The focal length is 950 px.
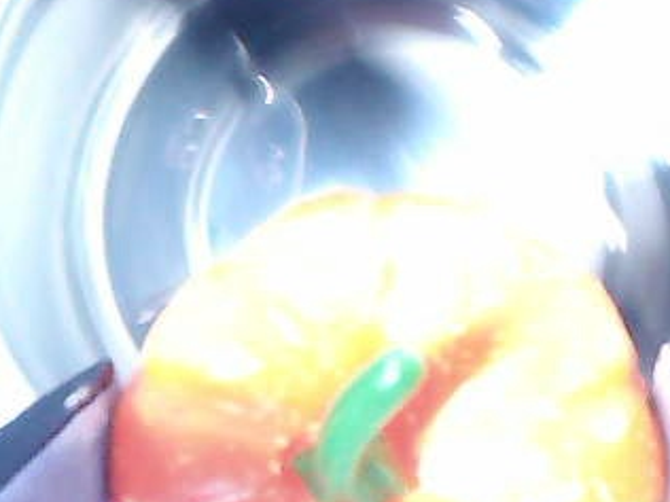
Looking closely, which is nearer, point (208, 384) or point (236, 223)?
point (208, 384)

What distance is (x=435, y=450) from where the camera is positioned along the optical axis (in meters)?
0.118

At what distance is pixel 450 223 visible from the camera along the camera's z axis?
0.415 feet

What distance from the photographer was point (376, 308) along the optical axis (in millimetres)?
121

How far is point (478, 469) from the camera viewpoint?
0.382ft

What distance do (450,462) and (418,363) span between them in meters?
0.013

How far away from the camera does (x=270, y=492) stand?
0.118 metres

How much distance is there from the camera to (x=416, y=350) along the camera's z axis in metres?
0.120

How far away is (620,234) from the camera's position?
0.307 m

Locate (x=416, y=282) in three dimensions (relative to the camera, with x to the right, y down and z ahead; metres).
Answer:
(0.010, 0.004, 0.122)

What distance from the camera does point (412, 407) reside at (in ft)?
0.392

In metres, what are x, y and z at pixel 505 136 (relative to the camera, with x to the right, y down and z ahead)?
(0.057, -0.038, 0.312)

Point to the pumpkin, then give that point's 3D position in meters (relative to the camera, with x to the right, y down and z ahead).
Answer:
(391, 492), at (0.007, 0.029, 0.117)

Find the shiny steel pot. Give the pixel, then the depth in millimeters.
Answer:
(329, 58), 316 millimeters

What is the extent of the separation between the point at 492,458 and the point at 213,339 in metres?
0.037

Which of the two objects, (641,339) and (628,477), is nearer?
(628,477)
